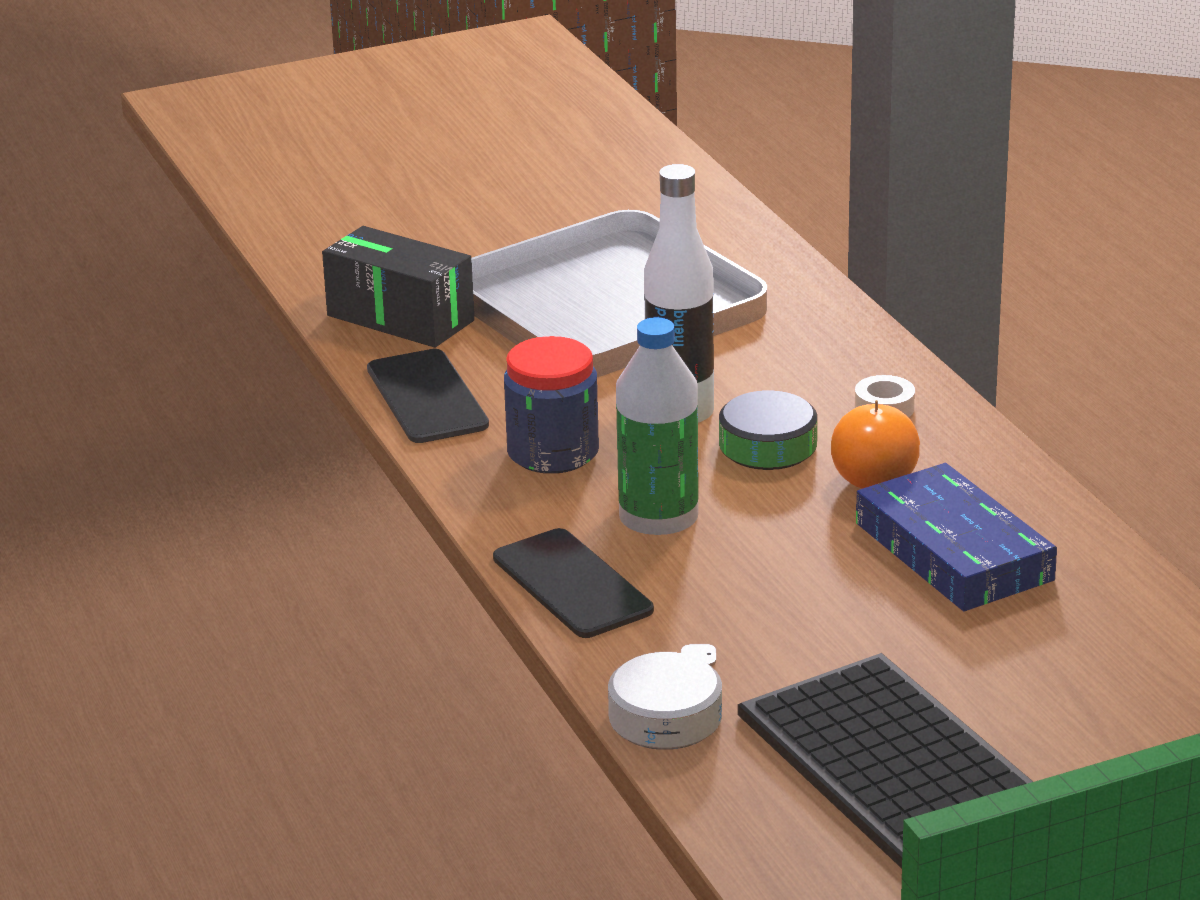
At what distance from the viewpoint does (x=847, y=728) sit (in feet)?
7.180

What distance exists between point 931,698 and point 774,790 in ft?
0.502

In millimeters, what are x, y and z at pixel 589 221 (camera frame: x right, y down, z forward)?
(-10, -224, 2920)

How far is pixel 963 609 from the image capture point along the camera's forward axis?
2347mm

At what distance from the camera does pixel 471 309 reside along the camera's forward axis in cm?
278.6

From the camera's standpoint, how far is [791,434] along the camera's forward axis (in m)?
2.531

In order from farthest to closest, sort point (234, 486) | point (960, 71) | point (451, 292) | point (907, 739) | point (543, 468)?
1. point (234, 486)
2. point (960, 71)
3. point (451, 292)
4. point (543, 468)
5. point (907, 739)

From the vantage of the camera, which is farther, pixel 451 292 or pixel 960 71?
pixel 960 71

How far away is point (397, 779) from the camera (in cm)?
355.8

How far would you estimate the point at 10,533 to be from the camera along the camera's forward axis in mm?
4065

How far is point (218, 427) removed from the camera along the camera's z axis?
4.305 meters

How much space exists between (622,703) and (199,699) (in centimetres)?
160.7

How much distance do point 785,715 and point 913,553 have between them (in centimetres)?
24.9

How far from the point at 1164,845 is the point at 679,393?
2.443 feet

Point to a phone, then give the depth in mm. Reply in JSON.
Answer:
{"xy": [427, 395], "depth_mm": 2657}

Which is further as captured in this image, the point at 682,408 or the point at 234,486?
the point at 234,486

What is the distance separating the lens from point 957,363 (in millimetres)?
3986

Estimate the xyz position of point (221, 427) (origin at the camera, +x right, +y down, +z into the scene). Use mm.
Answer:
(-548, -33, 4305)
